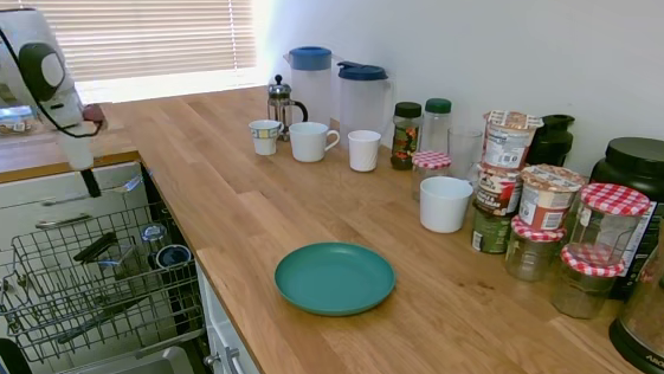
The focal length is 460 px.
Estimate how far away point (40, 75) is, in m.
0.710
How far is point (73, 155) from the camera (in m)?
0.819
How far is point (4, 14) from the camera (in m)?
0.721
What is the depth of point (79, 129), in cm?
81.1
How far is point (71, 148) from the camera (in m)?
0.812
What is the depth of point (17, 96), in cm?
71.1
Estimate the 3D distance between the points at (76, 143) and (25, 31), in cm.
18.3
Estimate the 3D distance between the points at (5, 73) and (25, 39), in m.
0.071
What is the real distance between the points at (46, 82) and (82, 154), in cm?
13.8
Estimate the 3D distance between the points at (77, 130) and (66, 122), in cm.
2.1
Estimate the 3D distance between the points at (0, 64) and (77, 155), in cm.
17.9
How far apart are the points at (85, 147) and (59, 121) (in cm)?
5.7
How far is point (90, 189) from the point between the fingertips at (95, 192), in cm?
1.8
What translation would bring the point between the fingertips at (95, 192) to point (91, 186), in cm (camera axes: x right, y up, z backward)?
0.3, 0.9, 2.1
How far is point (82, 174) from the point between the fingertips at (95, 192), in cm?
5.7
